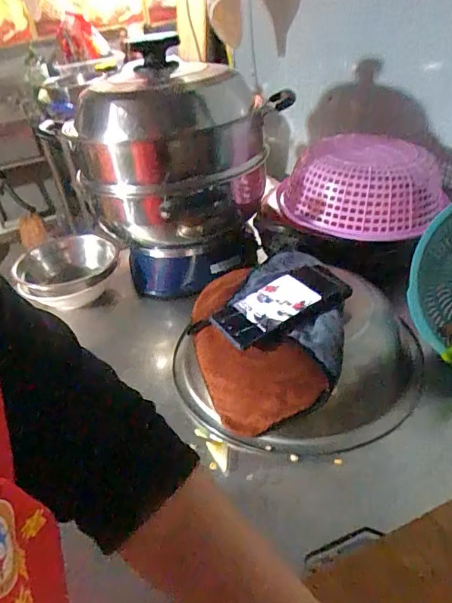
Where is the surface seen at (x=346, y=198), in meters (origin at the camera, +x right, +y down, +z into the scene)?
(0.194, -0.166, 0.731)

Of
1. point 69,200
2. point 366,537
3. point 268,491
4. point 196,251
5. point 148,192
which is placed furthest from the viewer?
point 69,200

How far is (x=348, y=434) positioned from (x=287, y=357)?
4.92 inches

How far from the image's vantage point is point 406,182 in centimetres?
70.9

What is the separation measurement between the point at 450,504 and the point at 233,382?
26.9 cm

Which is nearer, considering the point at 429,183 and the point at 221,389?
the point at 221,389

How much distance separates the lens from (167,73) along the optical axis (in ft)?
2.431

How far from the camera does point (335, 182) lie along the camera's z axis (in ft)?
2.414

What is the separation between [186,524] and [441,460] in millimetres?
351

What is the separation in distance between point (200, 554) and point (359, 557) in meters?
0.210

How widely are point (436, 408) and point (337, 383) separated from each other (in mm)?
157

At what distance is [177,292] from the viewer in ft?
2.855

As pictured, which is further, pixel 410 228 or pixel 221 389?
pixel 410 228

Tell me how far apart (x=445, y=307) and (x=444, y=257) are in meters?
0.080

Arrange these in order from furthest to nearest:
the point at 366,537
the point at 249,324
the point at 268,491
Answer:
the point at 249,324 > the point at 268,491 > the point at 366,537

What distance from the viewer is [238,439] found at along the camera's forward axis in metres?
0.581

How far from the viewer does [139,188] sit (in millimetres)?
728

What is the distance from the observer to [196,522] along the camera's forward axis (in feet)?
1.073

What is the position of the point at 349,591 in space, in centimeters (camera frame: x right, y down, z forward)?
(11.6, 27.2, 42.6)

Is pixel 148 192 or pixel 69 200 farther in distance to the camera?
pixel 69 200

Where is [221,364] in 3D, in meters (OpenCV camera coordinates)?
(-0.005, 0.081, 0.584)

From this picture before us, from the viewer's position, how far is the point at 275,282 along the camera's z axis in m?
0.638

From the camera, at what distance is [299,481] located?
0.535 meters
